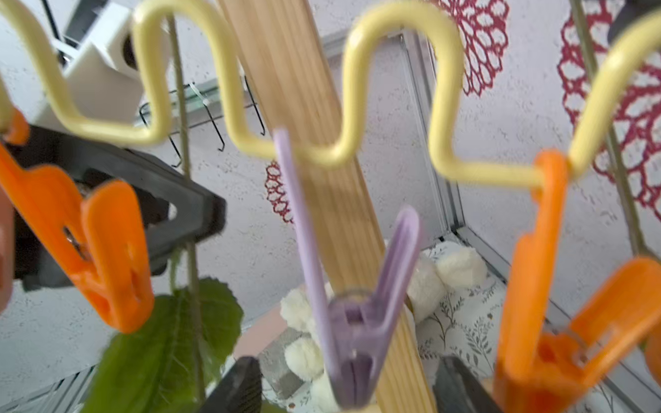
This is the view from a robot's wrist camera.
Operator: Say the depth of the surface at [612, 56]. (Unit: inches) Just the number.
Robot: 2.2
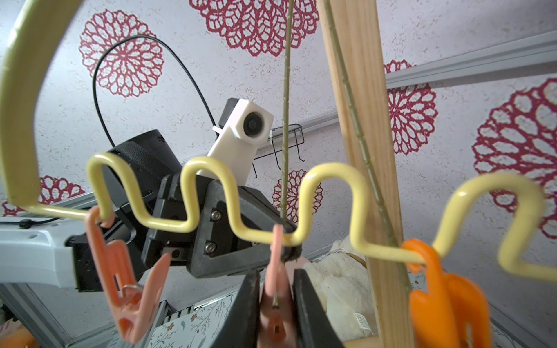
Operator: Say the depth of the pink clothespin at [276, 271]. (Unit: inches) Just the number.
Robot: 3.2
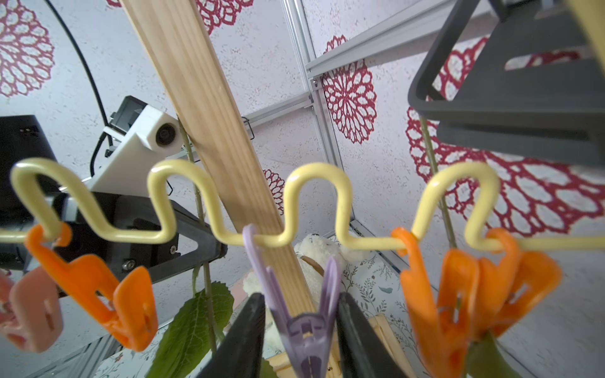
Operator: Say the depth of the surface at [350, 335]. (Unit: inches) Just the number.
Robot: 3.0
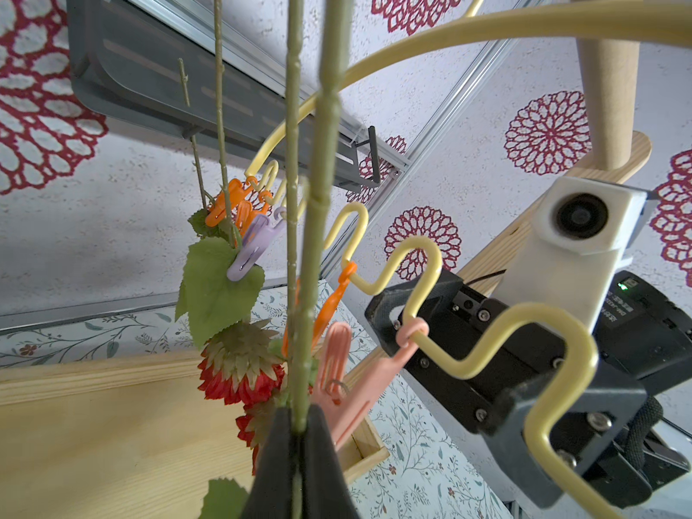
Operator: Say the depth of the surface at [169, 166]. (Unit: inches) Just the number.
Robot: 14.9
